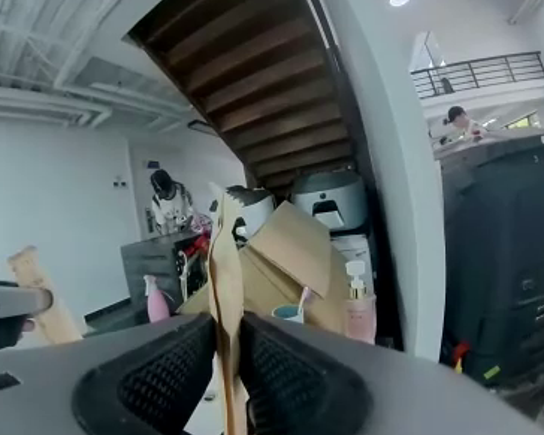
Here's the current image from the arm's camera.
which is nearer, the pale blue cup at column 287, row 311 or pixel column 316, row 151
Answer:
pale blue cup at column 287, row 311
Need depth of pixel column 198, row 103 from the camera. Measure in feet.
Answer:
6.3
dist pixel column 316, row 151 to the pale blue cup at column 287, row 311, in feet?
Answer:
7.5
